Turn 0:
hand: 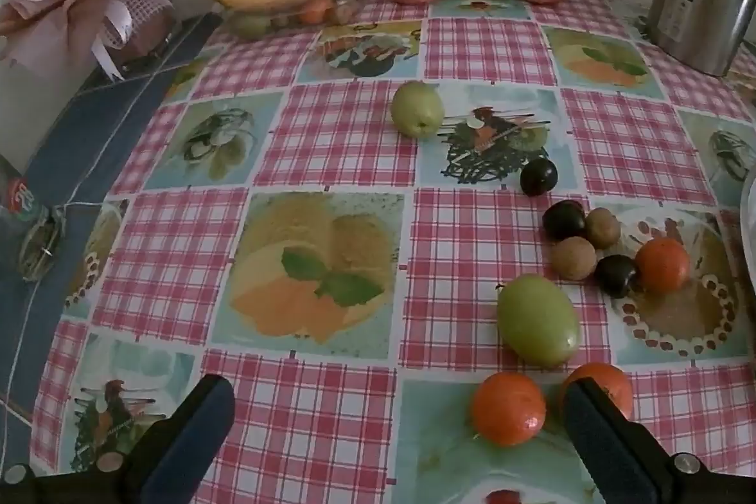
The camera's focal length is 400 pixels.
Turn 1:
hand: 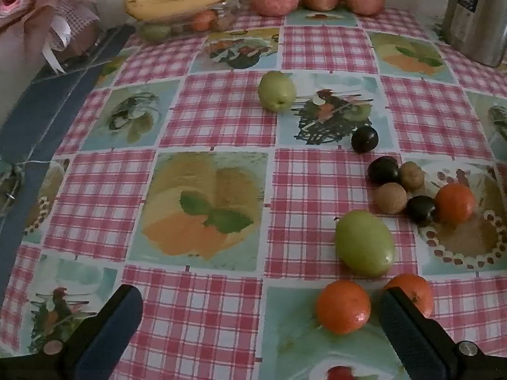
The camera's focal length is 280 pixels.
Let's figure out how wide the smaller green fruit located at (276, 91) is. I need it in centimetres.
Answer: Approx. 3.9cm
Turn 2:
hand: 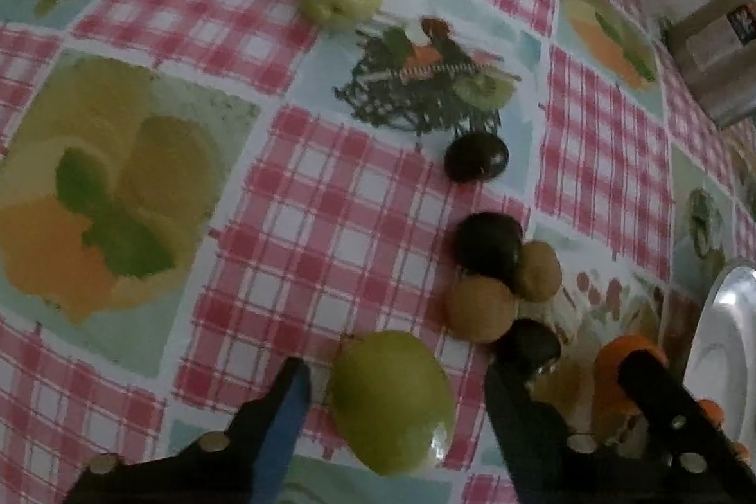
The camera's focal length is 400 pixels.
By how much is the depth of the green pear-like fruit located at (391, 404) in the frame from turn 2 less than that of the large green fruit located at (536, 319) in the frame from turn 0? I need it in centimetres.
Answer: 7.3cm
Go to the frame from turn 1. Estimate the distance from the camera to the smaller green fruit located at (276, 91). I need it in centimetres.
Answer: Approx. 26.3cm
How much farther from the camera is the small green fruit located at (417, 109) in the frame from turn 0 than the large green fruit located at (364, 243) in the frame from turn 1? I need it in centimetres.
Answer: 8.4cm
